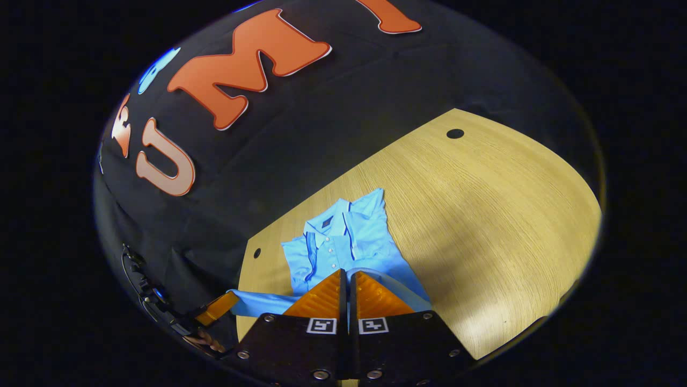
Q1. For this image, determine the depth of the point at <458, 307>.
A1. 15.3 cm

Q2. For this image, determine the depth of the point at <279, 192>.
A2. 55.5 cm

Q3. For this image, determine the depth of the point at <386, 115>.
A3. 42.2 cm

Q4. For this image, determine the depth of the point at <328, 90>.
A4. 33.0 cm

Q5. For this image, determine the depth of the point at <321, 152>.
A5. 47.7 cm

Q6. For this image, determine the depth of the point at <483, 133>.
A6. 30.8 cm

